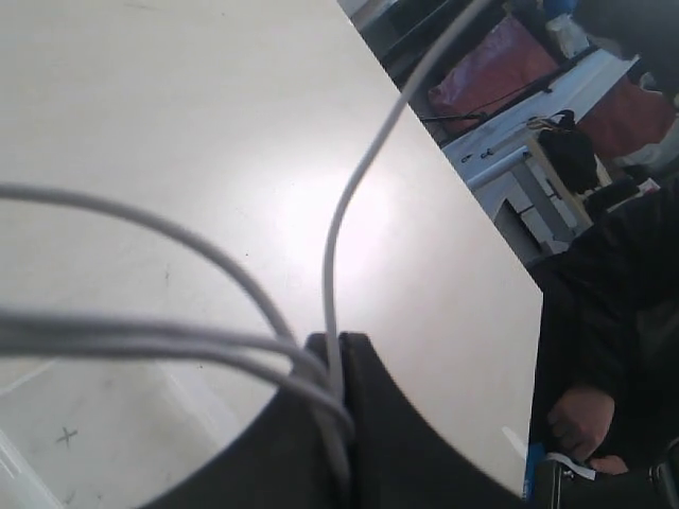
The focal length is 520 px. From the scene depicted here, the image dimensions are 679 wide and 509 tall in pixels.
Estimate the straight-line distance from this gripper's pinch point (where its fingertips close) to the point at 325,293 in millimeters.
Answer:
286

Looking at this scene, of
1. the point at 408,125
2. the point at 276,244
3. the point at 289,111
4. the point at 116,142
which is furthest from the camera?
the point at 408,125

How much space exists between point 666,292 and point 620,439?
1.034ft

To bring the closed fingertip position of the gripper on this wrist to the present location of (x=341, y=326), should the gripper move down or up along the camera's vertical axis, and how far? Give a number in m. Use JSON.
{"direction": "down", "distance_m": 0.045}

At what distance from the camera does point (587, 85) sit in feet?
6.834

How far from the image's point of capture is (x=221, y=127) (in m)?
0.434

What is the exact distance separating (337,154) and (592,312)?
2.298 ft

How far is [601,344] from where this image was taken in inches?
38.00

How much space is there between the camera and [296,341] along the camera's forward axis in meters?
0.361

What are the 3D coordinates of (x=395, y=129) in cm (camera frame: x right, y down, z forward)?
(8.2, -14.3, 74.1)

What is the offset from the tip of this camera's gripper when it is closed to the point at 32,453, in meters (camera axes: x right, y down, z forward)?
(-0.129, 0.061, 0.100)

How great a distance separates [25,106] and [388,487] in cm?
32.3

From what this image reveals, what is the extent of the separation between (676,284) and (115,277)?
1.135 m

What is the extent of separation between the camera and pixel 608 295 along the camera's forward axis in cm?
103.7

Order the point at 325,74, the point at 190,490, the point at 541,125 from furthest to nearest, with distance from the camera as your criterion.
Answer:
the point at 541,125 > the point at 325,74 > the point at 190,490

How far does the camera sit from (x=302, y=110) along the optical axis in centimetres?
56.0

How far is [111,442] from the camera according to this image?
24.5cm

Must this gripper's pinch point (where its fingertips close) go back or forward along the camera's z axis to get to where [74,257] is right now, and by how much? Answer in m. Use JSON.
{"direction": "forward", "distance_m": 0.159}

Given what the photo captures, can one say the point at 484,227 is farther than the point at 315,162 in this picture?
Yes

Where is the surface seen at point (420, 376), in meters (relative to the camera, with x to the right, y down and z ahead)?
(0.074, 0.131, 0.469)

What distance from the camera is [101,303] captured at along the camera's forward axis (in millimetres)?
276

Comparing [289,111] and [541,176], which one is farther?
[541,176]

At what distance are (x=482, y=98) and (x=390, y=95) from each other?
2909mm

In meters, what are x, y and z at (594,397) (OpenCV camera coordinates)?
(0.445, 0.287, 0.912)

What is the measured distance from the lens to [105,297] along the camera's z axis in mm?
280

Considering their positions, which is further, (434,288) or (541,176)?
(541,176)

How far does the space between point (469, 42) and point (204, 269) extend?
138.74 inches
